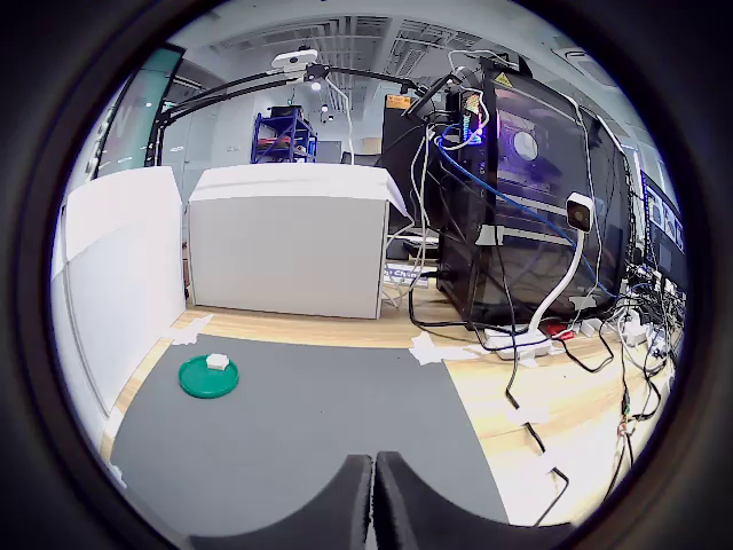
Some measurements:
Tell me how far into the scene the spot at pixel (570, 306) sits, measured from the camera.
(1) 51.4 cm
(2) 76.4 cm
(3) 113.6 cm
(1) 51.4 cm
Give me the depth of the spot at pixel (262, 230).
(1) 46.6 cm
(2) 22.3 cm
(1) 46.6 cm
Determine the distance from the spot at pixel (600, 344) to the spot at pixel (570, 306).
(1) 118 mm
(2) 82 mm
(1) 118 mm
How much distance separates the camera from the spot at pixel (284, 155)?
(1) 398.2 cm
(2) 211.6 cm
(1) 398.2 cm
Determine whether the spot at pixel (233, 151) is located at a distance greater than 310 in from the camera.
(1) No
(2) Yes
(1) No
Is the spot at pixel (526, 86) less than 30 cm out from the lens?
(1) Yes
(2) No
(2) No
